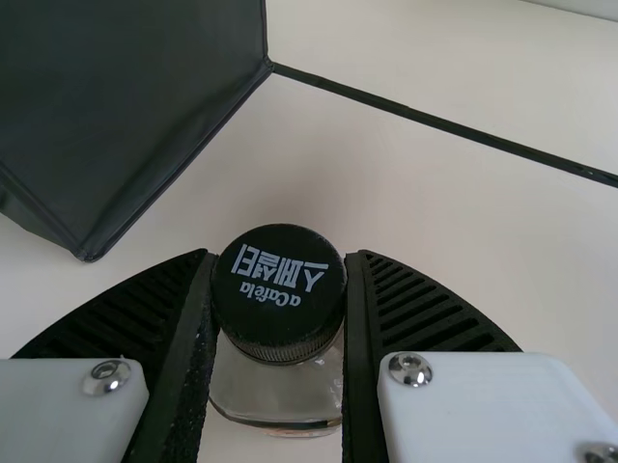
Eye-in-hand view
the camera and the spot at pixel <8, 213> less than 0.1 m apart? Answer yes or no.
No
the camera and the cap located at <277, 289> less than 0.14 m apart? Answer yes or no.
Yes
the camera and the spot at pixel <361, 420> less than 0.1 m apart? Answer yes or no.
Yes
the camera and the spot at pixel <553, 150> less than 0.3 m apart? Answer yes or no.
No
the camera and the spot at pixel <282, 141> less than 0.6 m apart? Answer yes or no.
Yes
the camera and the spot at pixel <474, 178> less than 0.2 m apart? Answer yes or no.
No
